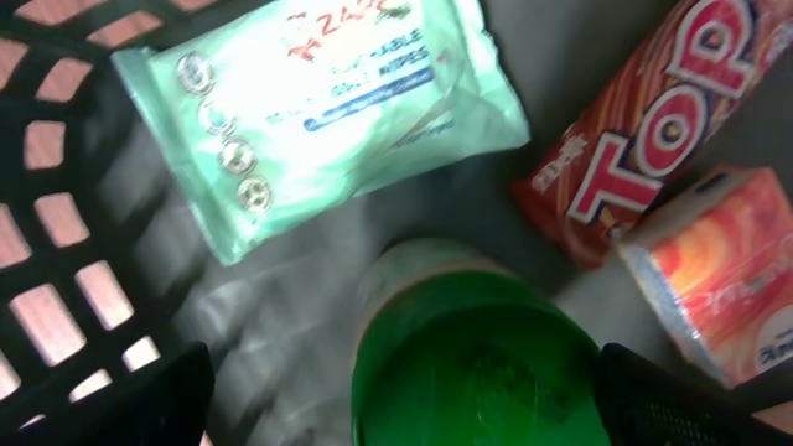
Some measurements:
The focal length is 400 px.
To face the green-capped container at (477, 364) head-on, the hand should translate 1.7 cm right and 0.8 cm up.
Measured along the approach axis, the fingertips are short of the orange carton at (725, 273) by 5.2 cm.
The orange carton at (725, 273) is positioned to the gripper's right.
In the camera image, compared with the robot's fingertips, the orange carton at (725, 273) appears higher.
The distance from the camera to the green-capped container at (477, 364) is 8.5 cm.
